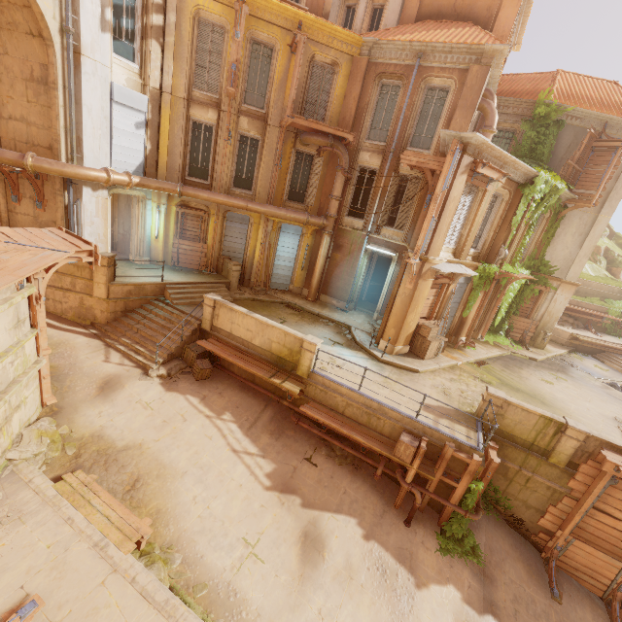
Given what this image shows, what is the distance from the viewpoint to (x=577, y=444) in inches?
386

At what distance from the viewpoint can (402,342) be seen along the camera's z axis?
14156mm

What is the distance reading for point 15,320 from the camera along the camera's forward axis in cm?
765

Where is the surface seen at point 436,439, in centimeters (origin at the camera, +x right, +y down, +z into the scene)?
(402, 411, 994)

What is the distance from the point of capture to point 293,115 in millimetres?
13750

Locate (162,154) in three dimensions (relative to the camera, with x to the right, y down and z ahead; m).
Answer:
(-7.00, -7.41, 14.69)

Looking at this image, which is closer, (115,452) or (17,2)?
(115,452)

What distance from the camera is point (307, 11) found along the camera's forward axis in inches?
616

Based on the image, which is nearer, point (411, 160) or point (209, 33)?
point (411, 160)

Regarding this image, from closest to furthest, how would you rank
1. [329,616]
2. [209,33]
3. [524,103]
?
[329,616] → [209,33] → [524,103]

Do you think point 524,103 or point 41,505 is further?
point 524,103

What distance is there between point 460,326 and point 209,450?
13.9m

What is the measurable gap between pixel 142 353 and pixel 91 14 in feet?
39.6

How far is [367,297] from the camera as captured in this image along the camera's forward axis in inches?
949

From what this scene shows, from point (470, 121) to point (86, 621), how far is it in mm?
19430

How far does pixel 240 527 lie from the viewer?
8555mm

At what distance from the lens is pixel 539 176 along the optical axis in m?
13.8

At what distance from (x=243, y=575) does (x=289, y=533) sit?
1.61 meters

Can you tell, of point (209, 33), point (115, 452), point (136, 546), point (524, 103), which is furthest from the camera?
point (524, 103)

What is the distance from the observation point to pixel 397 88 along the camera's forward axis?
49.6ft

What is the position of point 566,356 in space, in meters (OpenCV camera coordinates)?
(16.93, 3.00, 20.64)

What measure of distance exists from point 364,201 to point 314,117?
24.4ft

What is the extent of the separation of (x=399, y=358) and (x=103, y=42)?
16837 millimetres
